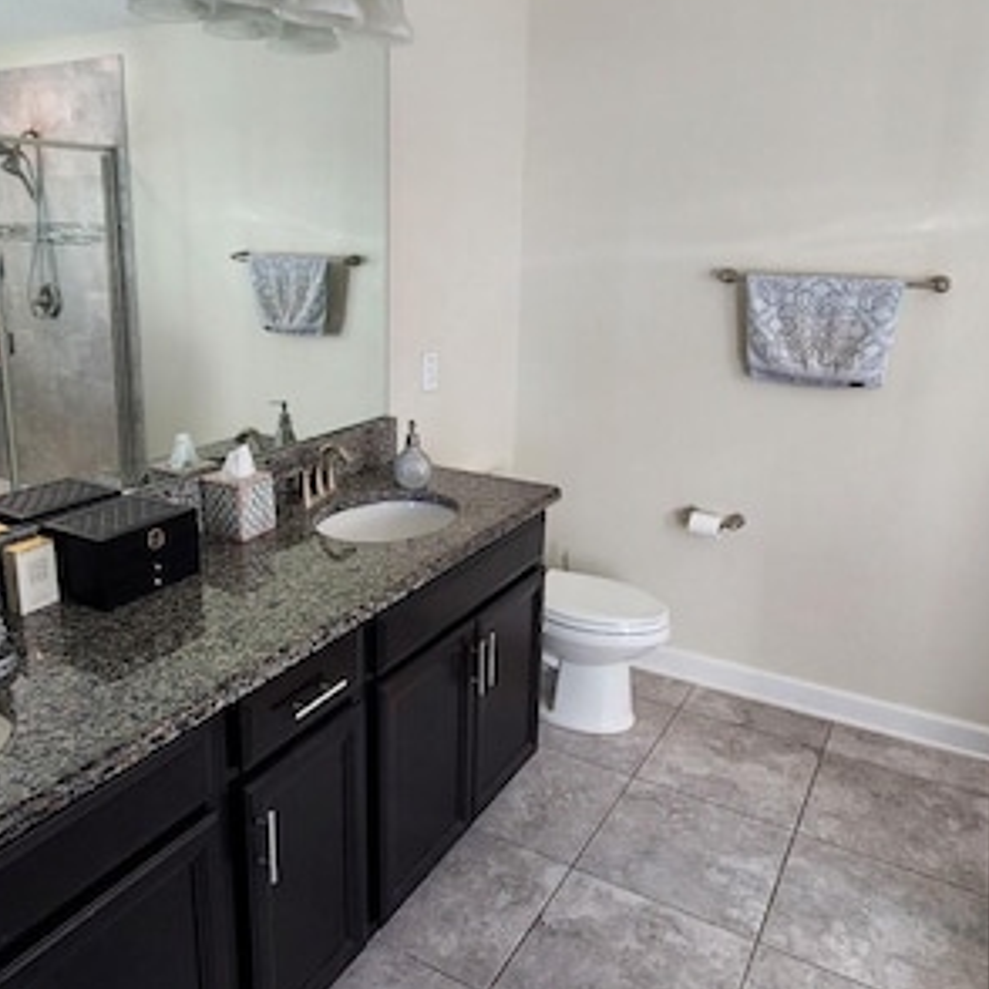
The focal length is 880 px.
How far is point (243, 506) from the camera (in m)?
1.97
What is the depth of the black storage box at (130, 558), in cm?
161.9
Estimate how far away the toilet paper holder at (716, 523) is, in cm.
287.6
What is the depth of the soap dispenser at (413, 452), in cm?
236.0
